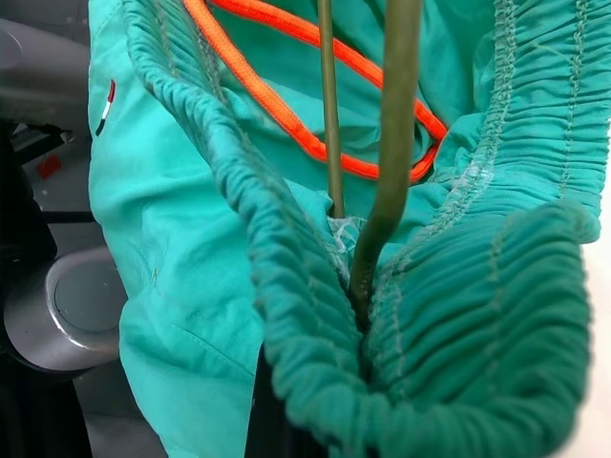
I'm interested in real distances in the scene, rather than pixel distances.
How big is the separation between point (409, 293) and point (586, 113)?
0.087 metres

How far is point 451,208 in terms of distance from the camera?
10.7cm

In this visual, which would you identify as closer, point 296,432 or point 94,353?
point 296,432

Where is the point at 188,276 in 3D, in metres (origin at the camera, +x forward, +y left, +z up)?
(0.127, 0.038, -0.016)

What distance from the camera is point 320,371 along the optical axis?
0.216 ft

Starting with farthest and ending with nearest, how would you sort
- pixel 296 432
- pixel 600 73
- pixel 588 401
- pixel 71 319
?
pixel 71 319, pixel 588 401, pixel 600 73, pixel 296 432

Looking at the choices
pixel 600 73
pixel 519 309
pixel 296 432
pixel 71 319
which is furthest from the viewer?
pixel 71 319

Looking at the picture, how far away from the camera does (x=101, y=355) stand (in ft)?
0.947

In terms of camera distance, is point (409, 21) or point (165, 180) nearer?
point (409, 21)

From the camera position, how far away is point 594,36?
11.4cm

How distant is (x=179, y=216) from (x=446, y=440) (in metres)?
0.108

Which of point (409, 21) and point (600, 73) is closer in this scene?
point (409, 21)

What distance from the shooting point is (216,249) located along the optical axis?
0.127 metres

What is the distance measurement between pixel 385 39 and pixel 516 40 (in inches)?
3.43

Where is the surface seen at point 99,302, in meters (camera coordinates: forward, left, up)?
(0.296, 0.159, -0.059)

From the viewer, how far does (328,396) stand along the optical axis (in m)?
0.062

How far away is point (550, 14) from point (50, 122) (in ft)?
1.383

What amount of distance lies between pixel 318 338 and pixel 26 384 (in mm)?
339

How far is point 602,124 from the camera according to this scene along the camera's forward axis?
110 millimetres

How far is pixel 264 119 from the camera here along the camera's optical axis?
138mm

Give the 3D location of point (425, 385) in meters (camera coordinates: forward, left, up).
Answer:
(0.079, -0.026, -0.033)

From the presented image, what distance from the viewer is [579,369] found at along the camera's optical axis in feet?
0.232

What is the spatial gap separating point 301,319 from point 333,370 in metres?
0.011
